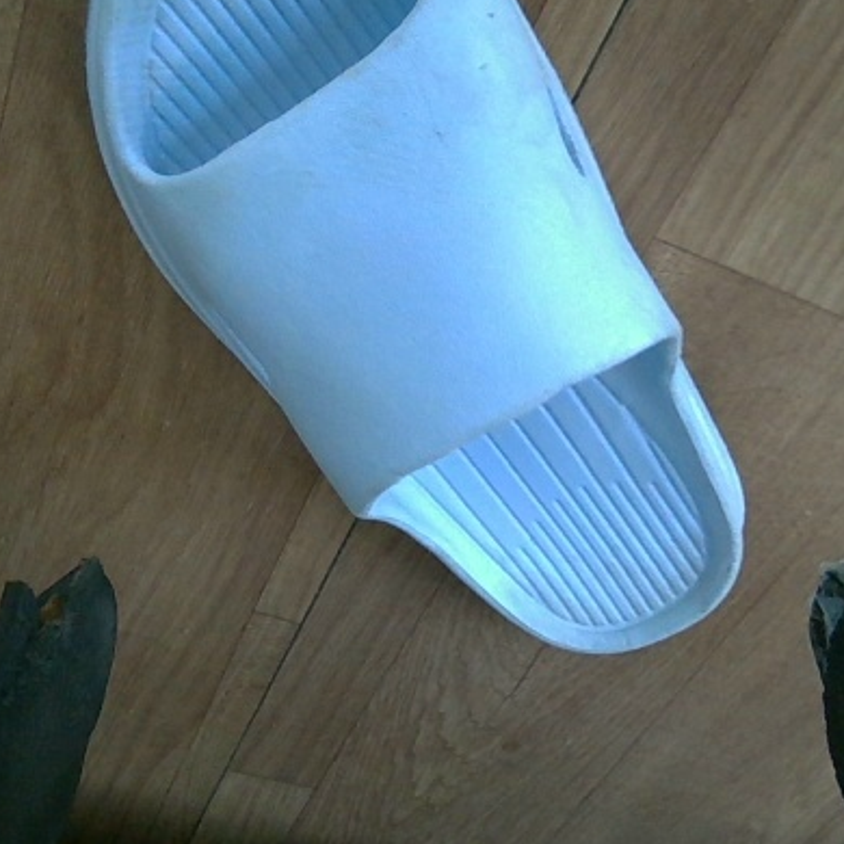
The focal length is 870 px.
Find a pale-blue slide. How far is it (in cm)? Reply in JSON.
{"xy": [403, 247], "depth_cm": 16.5}
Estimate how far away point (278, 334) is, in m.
0.182
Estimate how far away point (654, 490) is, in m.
0.241
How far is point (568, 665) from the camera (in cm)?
30.7
